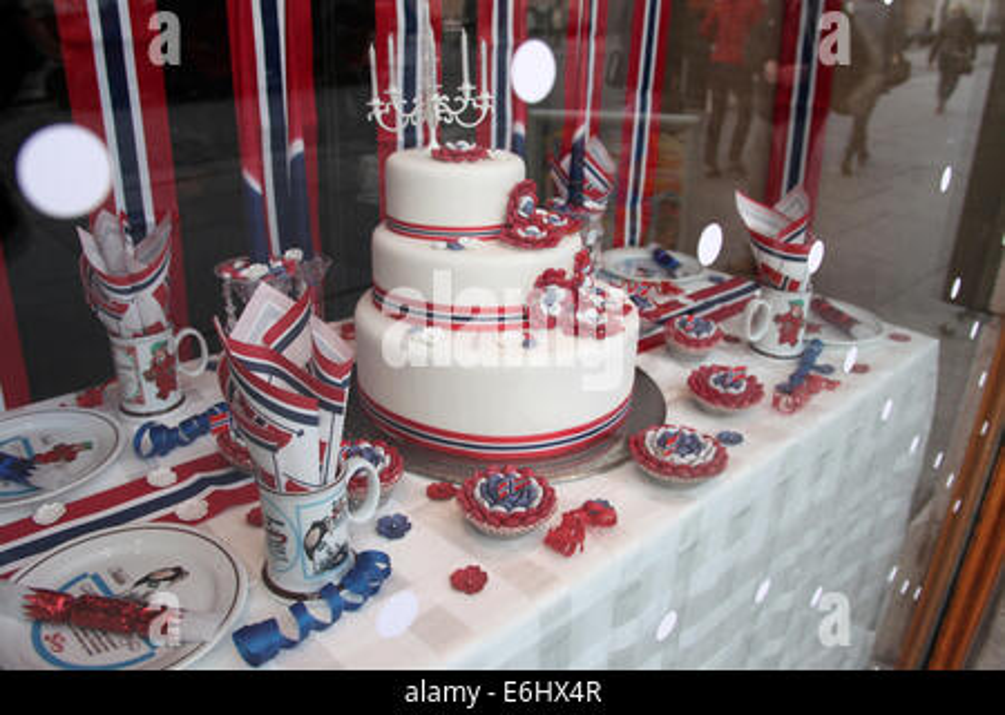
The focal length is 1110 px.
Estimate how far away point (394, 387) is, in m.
1.034
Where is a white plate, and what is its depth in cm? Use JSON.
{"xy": [648, 267], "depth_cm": 156.8}
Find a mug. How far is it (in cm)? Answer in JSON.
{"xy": [313, 532], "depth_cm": 83.3}
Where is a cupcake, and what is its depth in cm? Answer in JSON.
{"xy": [505, 501], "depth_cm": 91.6}
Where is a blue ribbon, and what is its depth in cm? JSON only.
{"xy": [307, 624], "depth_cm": 81.1}
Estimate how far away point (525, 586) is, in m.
0.875
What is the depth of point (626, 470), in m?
1.035
